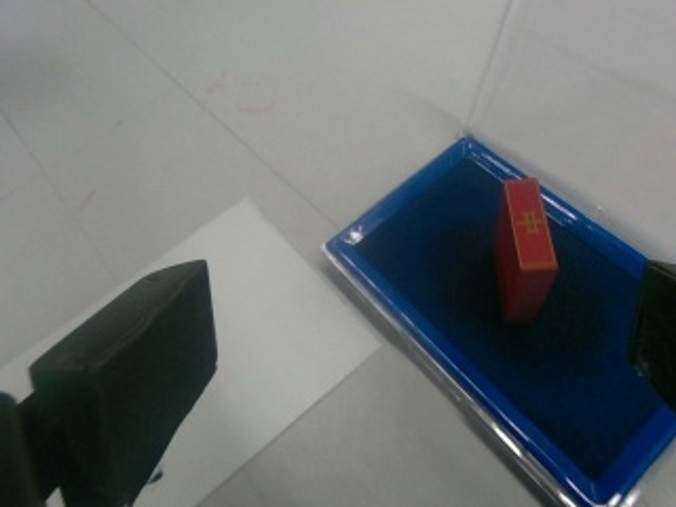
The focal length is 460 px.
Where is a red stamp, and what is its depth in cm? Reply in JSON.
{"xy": [522, 252], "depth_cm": 13.1}
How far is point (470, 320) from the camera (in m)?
0.166
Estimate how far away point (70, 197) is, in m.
0.247
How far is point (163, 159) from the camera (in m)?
0.252
